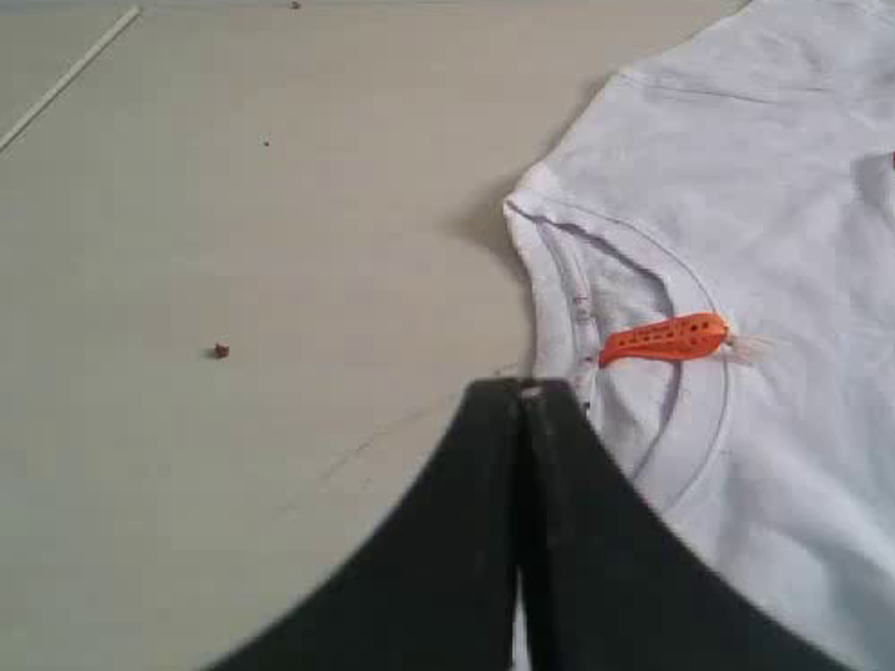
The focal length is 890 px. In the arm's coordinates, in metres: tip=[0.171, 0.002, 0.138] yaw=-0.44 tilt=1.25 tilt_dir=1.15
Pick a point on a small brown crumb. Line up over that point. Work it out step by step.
Small brown crumb: at (221, 349)
Going straight down, the gripper lands: below the image
Error right in the image ~ -0.139 m
Error up in the image ~ 0.188 m
Image right, in the arm's axes = (cos(yaw), sin(yaw)) = (cos(-0.44), sin(-0.44)) = (0.905, -0.426)
Image up, in the arm's axes = (-sin(yaw), cos(yaw)) = (0.426, 0.905)
Move = error right * image right + error up * image up = -0.139 * (0.905, -0.426) + 0.188 * (0.426, 0.905) = (-0.046, 0.229) m
Target = tip + move = (0.171, 0.002) + (-0.046, 0.229) = (0.125, 0.231) m
Distance to move = sqrt((-0.046)**2 + 0.229**2) = 0.234 m
Lined up already (within 0.02 m)? 0.234 >= 0.02, so no
